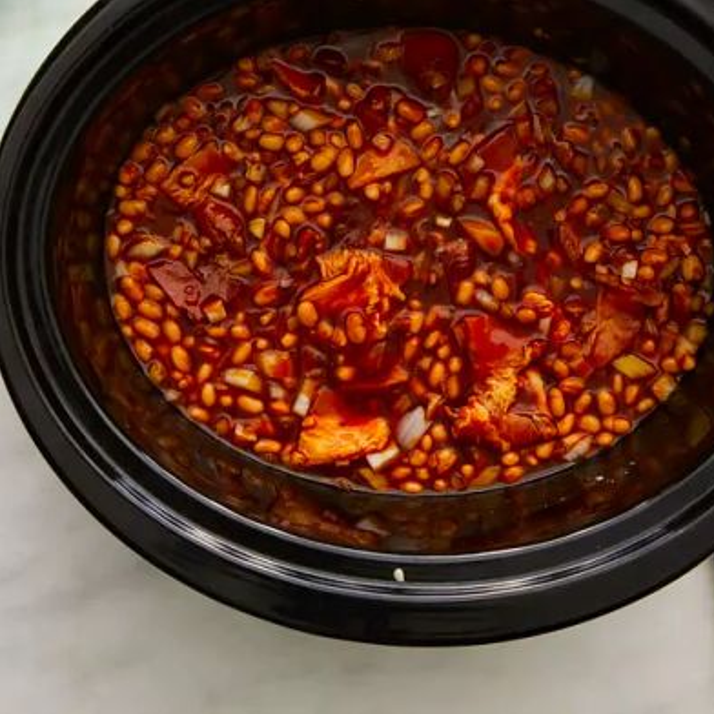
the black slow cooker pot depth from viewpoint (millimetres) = 732
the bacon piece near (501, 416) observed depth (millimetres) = 753
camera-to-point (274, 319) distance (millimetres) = 763
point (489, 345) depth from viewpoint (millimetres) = 756
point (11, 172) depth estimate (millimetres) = 679
